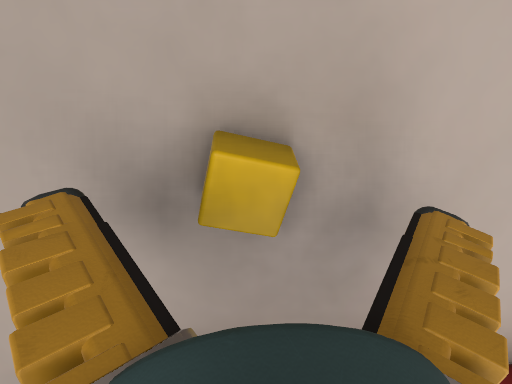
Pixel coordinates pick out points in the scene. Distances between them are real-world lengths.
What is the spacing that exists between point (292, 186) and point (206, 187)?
1.32 inches

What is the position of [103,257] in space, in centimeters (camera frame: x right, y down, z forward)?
(-3.7, 1.6, 7.6)

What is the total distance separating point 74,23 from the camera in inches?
4.33

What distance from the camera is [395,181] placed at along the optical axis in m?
0.153

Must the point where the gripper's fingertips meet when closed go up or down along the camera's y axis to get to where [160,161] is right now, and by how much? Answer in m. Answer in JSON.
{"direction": "up", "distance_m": 0.028}

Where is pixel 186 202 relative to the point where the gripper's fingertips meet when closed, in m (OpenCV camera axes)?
(-0.033, -0.010, 0.034)

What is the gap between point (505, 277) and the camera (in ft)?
0.640

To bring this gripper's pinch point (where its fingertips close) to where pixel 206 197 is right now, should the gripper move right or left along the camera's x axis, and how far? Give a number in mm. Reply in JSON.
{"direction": "left", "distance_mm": 19}

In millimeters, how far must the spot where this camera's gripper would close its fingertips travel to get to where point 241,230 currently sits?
16

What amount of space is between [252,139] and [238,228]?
0.125 feet

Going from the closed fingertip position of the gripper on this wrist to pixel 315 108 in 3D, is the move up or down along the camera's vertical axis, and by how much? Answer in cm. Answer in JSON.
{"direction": "up", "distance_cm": 5.0}

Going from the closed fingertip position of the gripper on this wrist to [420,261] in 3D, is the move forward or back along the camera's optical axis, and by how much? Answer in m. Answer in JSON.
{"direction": "back", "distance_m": 0.031}

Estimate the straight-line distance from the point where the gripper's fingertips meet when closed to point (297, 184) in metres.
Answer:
0.043

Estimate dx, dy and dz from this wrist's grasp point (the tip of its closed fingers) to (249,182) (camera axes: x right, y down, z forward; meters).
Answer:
(-0.002, -0.019, 0.003)

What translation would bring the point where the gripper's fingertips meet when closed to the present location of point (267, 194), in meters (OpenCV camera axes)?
(0.005, -0.014, 0.006)

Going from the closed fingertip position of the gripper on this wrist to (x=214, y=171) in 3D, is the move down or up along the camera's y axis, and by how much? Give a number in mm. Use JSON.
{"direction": "up", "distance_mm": 23}

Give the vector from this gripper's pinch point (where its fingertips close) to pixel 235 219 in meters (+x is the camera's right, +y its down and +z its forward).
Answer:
(-0.008, -0.004, 0.012)

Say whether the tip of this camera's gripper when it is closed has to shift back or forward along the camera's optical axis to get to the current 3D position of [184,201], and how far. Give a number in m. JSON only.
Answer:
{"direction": "forward", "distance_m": 0.034}

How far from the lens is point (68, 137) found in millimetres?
131

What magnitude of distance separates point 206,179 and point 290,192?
0.033 m
